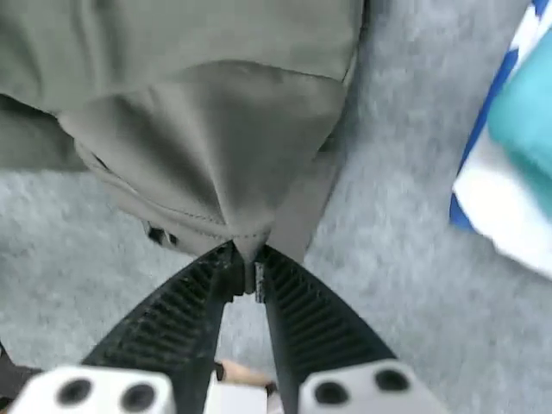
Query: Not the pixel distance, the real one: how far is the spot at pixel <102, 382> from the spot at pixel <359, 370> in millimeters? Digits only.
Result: 50
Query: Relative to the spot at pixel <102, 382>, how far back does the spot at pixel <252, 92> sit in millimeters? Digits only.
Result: 135
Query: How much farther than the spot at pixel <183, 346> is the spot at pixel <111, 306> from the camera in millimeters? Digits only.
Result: 188
